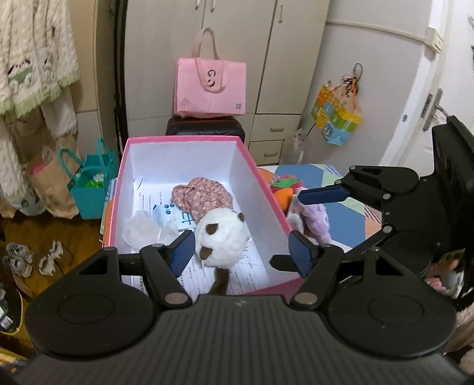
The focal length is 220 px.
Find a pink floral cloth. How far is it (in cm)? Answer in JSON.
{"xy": [203, 195], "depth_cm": 33.4}
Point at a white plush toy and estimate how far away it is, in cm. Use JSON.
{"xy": [221, 240], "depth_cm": 27.5}
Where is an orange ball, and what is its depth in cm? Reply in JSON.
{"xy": [283, 195], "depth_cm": 41.6}
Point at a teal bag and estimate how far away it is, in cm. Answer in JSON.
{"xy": [89, 199], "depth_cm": 79.3}
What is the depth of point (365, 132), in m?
0.902
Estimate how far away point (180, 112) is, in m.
0.909
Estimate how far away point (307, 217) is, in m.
0.366
